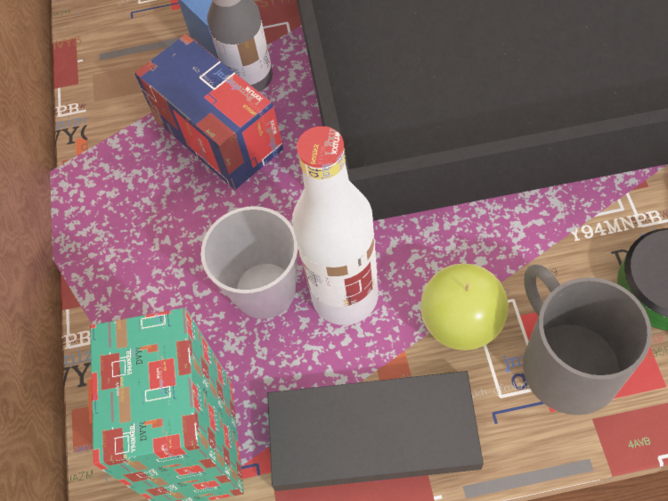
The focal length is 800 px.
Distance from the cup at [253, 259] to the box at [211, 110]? 0.14 meters
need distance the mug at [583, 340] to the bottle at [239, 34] 0.42 meters
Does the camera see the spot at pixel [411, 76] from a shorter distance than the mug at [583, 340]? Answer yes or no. no
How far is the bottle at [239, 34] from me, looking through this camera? 0.75 meters
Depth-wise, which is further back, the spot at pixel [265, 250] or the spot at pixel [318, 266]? the spot at pixel [265, 250]
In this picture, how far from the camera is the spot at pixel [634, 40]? 0.82 meters
